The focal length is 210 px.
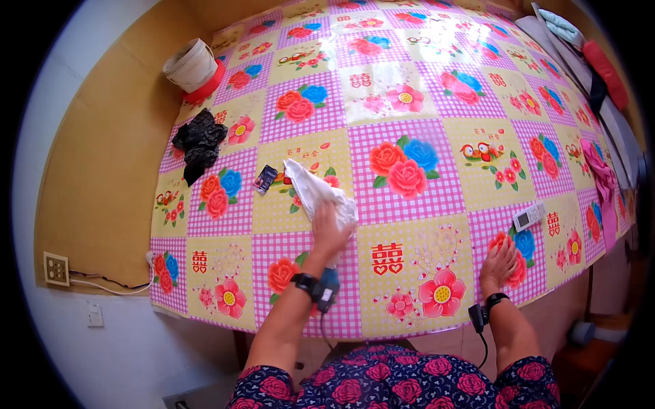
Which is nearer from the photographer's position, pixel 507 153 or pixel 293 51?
pixel 507 153

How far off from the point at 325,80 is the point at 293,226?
22.04 inches

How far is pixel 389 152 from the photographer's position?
22.57 inches

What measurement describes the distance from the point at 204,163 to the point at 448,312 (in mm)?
948

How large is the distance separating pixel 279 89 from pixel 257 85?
0.483 ft

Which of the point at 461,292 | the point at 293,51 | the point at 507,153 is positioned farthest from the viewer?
the point at 293,51

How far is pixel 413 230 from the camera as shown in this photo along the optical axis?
509 millimetres

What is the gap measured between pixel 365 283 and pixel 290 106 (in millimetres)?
639

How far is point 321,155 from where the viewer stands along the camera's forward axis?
613 millimetres

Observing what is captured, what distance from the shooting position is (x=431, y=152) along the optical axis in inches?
21.76

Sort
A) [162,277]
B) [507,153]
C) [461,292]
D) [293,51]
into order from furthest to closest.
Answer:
[293,51] > [162,277] > [507,153] > [461,292]

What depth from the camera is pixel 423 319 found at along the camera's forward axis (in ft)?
1.45

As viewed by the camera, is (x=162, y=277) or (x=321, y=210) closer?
(x=321, y=210)

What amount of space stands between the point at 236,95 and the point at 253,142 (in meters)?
0.34

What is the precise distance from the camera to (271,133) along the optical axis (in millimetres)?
679

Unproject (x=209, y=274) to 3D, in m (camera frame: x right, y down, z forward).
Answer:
(-0.413, 0.236, 0.590)

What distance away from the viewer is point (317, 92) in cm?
69.0

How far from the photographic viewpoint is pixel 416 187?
1.758 ft

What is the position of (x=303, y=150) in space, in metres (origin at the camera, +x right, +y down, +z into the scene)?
(-0.090, -0.167, 0.629)

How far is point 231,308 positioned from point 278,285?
19.8 cm

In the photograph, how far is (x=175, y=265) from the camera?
622 mm

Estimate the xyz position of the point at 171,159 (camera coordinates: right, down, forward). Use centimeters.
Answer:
(-77.7, -21.7, 77.4)
